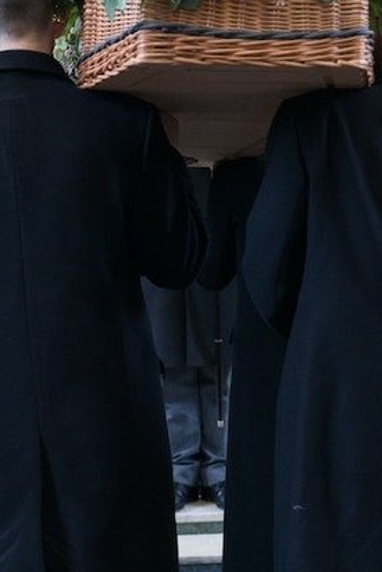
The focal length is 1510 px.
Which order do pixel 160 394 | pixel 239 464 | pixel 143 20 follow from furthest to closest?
pixel 239 464
pixel 160 394
pixel 143 20

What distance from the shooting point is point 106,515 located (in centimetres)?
265

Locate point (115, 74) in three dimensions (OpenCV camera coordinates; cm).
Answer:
(-12, -35, 249)

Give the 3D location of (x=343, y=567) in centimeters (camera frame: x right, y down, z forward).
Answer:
(26, 49, 258)

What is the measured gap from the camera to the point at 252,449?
3418mm

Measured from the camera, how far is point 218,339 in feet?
18.1

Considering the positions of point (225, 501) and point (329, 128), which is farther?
point (225, 501)

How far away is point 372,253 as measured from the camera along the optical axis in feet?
8.44

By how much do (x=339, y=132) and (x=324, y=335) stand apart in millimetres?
347

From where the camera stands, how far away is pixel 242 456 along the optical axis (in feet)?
11.3

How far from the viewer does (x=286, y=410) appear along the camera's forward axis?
269 centimetres

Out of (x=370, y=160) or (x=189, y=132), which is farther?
(x=189, y=132)

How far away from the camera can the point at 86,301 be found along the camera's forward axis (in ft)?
8.65

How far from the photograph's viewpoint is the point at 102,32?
255cm

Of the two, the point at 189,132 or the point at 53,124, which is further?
the point at 189,132

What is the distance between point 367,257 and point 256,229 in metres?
0.22

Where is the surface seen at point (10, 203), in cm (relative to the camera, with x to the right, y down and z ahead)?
(-31, -14, 261)

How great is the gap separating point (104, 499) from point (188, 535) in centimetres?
299

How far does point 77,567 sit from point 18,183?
0.68 meters

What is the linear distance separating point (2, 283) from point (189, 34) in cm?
56

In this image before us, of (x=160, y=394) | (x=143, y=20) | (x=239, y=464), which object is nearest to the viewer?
(x=143, y=20)

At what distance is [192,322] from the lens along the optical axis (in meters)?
5.47

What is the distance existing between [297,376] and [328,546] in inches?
11.8
